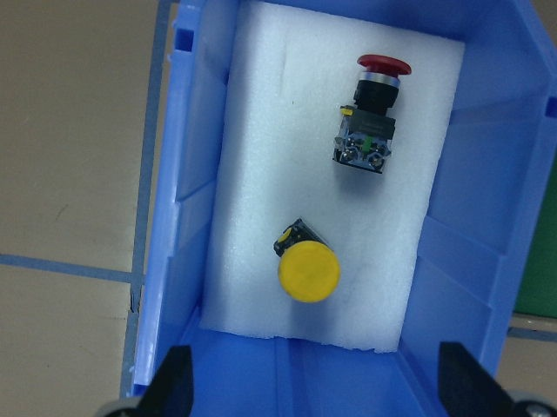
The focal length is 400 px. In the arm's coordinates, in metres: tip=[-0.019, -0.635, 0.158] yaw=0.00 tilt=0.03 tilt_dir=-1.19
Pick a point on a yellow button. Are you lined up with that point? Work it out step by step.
Yellow button: at (308, 273)
Going straight down, the gripper lands at: (300, 284)
Error right in the picture ≈ 0.005 m
Error up in the picture ≈ 0.007 m
Picture right, in the arm's axes = (cos(yaw), sin(yaw)) = (cos(0.00), sin(0.00)) = (1.000, 0.000)
Picture up, in the arm's axes = (-sin(yaw), cos(yaw)) = (0.000, 1.000)
Move = error right × picture right + error up × picture up = 0.005 × (1.000, 0.000) + 0.007 × (0.000, 1.000) = (0.005, 0.007) m
Target = tip + move = (-0.019, -0.635) + (0.005, 0.007) = (-0.014, -0.628) m
Length of the move = √(0.005² + 0.007²) = 0.009 m
Lined up (within 0.02 m)? 0.009 < 0.02, so yes
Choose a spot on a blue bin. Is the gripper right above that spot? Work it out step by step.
Blue bin: at (174, 217)
Going straight down, the gripper lands at: (300, 284)
Error right in the picture ≈ -0.068 m
Error up in the picture ≈ 0.047 m
Picture right, in the arm's axes = (cos(yaw), sin(yaw)) = (cos(0.00), sin(0.00)) = (1.000, 0.000)
Picture up, in the arm's axes = (-sin(yaw), cos(yaw)) = (0.000, 1.000)
Move = error right × picture right + error up × picture up = -0.068 × (1.000, 0.000) + 0.047 × (0.000, 1.000) = (-0.068, 0.047) m
Target = tip + move = (-0.019, -0.635) + (-0.068, 0.047) = (-0.087, -0.588) m
Length of the move = √((-0.068)² + 0.047²) = 0.083 m
Lined up (within 0.02 m)? 0.083 ≥ 0.02, so no
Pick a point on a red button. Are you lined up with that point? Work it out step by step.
Red button: at (372, 113)
Going straight down, the gripper lands at: (300, 284)
Error right in the picture ≈ 0.053 m
Error up in the picture ≈ 0.106 m
Picture right, in the arm's axes = (cos(yaw), sin(yaw)) = (cos(0.00), sin(0.00)) = (1.000, 0.000)
Picture up, in the arm's axes = (-sin(yaw), cos(yaw)) = (0.000, 1.000)
Move = error right × picture right + error up × picture up = 0.053 × (1.000, 0.000) + 0.106 × (0.000, 1.000) = (0.053, 0.106) m
Target = tip + move = (-0.019, -0.635) + (0.053, 0.106) = (0.034, -0.529) m
Length of the move = √(0.053² + 0.106²) = 0.119 m
Lined up (within 0.02 m)? 0.119 ≥ 0.02, so no
